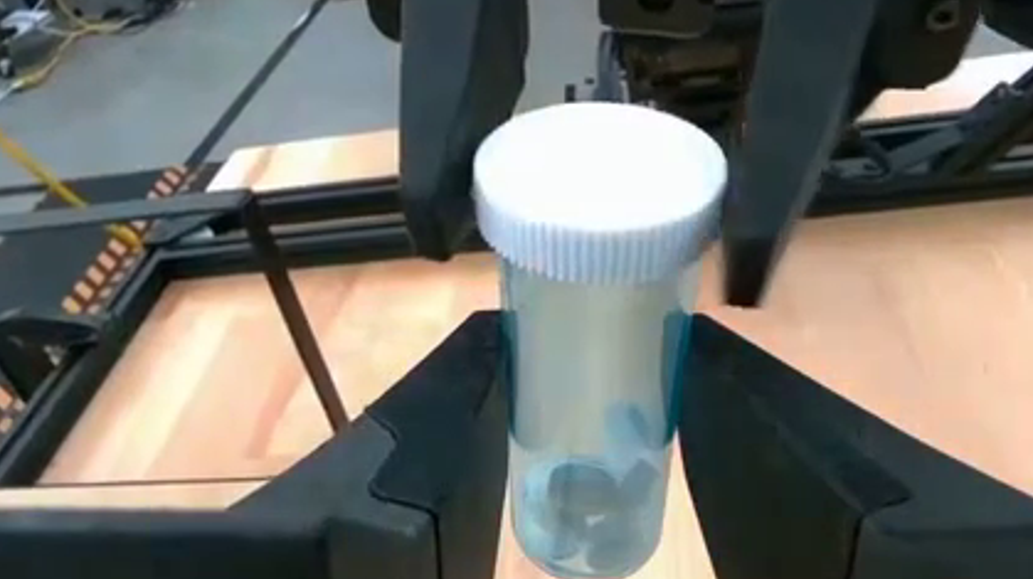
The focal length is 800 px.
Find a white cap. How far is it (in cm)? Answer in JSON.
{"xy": [595, 173], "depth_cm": 8.0}
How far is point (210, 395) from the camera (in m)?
0.437
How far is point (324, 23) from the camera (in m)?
3.507
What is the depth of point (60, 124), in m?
3.098
